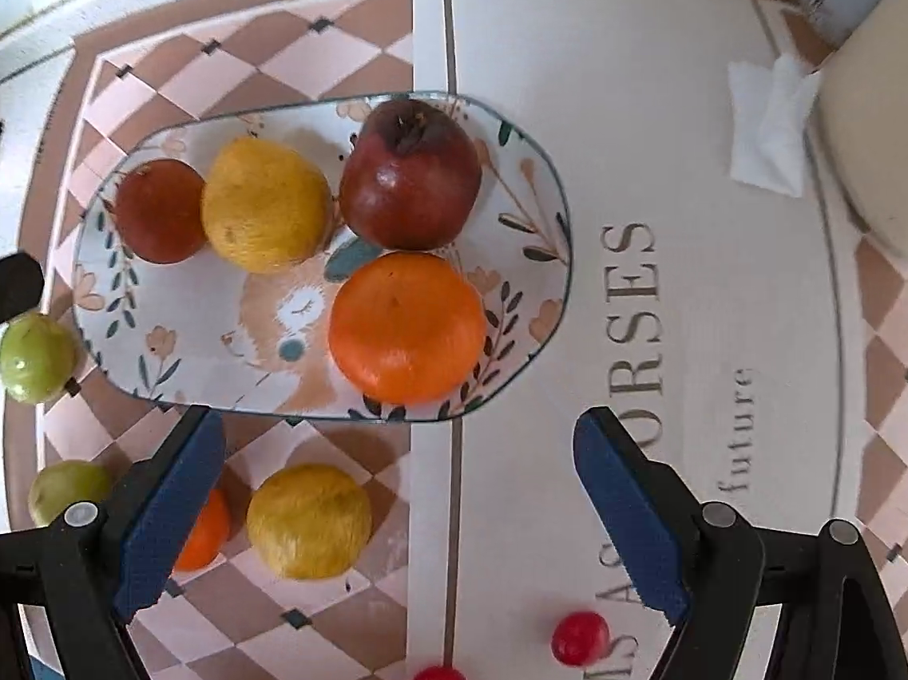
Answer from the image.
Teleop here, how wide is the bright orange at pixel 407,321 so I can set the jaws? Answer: 60 mm
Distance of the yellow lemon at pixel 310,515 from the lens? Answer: 182 mm
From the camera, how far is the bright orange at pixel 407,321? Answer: 184 mm
